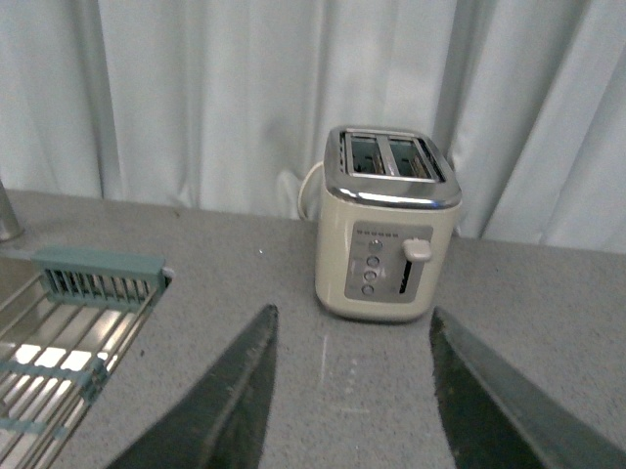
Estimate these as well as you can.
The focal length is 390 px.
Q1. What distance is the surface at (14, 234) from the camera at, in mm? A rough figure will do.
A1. 606 mm

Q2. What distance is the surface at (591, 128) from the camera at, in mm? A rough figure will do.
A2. 575 mm

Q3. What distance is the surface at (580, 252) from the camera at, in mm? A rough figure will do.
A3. 671 mm

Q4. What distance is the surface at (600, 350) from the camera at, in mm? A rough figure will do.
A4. 480 mm

